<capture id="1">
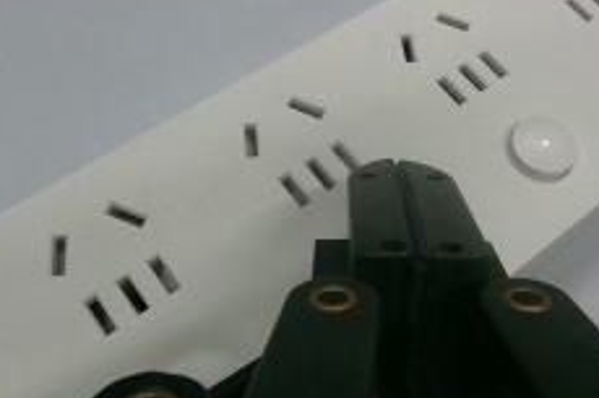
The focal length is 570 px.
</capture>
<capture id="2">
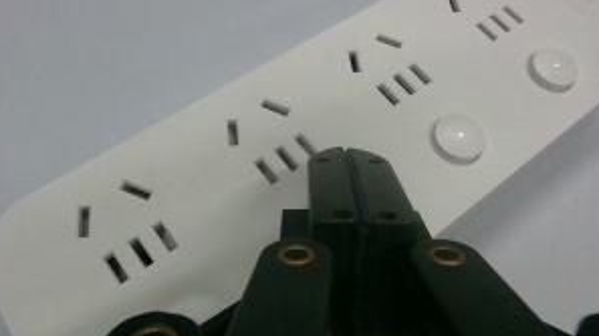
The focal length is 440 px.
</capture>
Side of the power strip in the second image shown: left.
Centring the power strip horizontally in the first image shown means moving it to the right.
